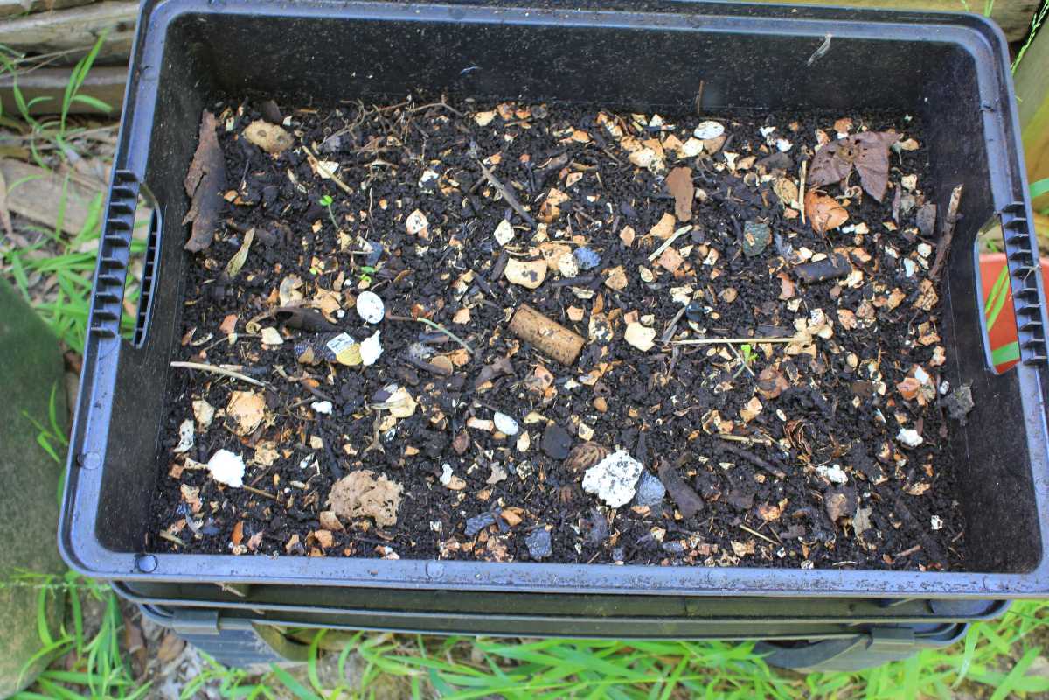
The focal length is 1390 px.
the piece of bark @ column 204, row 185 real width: 2.4 cm
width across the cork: 1.9 cm
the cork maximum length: 4.4 cm
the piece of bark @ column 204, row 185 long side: 8.3 cm
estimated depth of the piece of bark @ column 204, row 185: 82.8 cm
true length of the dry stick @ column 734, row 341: 7.6 cm
